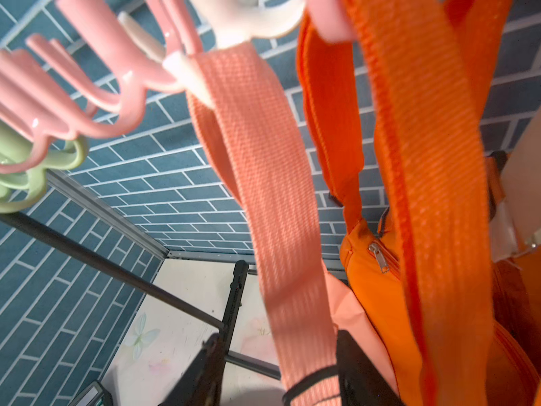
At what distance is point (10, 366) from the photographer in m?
0.48

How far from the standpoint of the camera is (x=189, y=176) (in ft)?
1.45

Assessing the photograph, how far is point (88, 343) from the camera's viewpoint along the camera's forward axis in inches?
24.06

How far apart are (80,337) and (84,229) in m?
0.26

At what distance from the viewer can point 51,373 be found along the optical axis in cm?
54.1

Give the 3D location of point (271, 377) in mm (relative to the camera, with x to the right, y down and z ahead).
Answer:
(2, 316, 433)

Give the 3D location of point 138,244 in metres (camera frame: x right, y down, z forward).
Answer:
(-0.430, 0.127, 0.743)

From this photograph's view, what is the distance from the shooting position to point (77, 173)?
0.55 m

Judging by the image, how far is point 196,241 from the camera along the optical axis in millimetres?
691

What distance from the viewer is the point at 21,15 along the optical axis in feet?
0.94

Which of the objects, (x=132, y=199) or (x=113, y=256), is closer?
(x=132, y=199)

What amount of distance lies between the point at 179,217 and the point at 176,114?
31.8cm

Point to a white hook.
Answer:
(175, 65)

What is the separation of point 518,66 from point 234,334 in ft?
1.91

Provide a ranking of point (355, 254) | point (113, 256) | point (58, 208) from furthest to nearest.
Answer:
point (113, 256), point (58, 208), point (355, 254)

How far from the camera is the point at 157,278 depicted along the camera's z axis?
72.3 centimetres

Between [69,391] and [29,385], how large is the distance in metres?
0.09

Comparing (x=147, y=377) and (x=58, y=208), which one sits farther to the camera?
(x=58, y=208)
